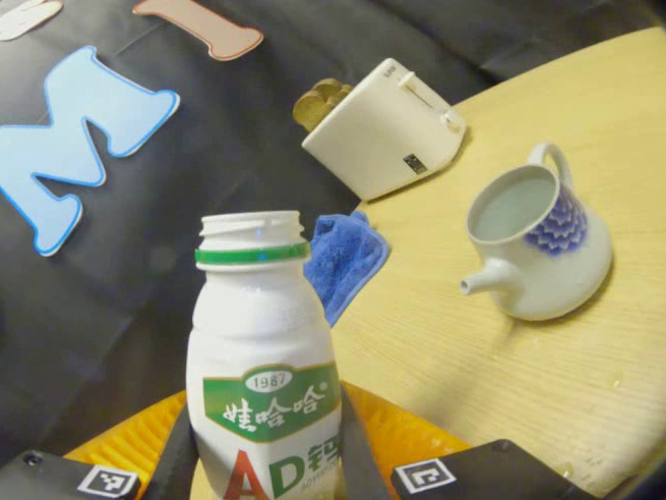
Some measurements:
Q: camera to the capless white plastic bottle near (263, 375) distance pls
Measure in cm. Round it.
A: 9 centimeters
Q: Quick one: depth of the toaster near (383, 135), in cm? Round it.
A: 41 centimeters
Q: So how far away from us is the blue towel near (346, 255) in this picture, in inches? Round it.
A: 17 inches
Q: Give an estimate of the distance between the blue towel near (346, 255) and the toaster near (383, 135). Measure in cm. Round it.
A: 19 centimeters
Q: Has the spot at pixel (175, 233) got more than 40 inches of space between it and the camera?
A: no
